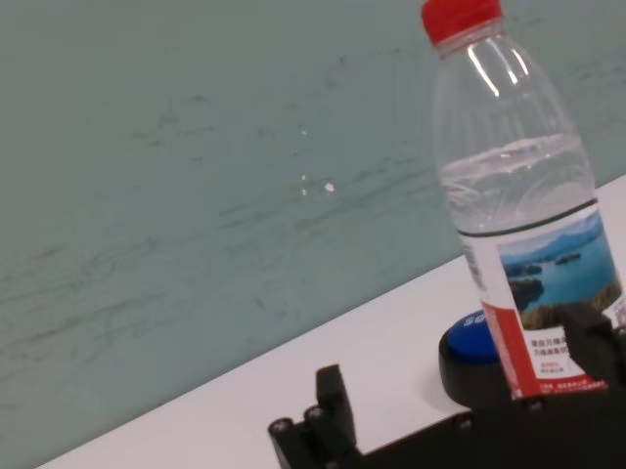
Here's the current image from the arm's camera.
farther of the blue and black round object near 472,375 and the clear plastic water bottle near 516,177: blue and black round object
